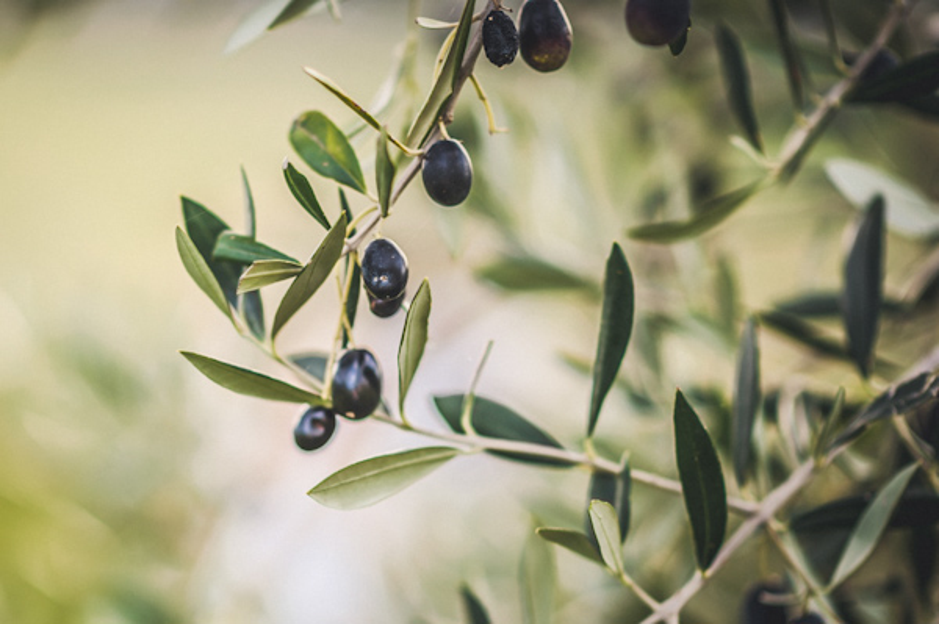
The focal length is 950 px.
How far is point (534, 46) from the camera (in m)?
0.208
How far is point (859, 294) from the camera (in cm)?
31.7
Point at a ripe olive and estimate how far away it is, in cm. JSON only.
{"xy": [356, 383], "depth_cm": 22.2}
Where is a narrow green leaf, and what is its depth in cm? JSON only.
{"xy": [612, 330], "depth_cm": 25.7}
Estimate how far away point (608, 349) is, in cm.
25.9
